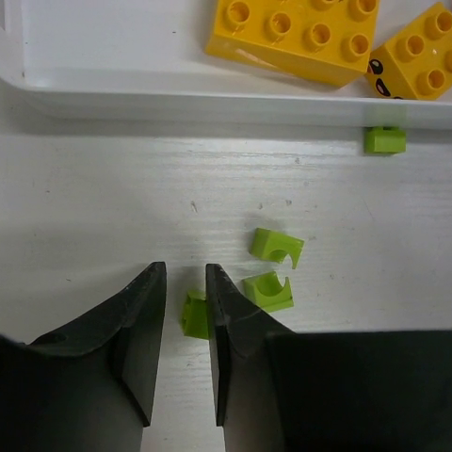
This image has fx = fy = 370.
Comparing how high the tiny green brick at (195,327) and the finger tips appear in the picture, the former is lower.
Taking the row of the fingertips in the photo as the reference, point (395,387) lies below it.
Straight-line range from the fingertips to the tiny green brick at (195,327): 2.4 centimeters.
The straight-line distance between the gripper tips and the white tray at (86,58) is 9.5 centimeters.
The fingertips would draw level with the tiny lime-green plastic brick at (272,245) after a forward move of 0.9 centimeters.
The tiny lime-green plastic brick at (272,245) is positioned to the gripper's right.
